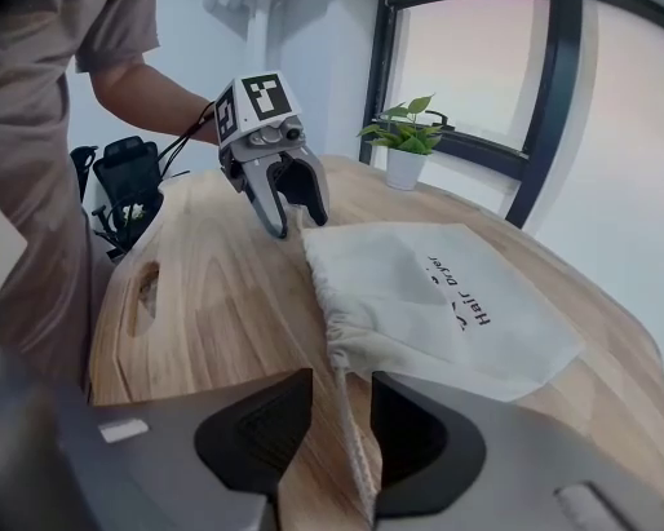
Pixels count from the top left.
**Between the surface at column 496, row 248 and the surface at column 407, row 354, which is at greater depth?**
The surface at column 496, row 248.

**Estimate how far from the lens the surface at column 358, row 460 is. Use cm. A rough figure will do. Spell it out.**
Eight centimetres.

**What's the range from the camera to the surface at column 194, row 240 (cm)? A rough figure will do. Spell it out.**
Twenty-five centimetres.

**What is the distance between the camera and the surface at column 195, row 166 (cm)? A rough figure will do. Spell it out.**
Ninety-six centimetres.

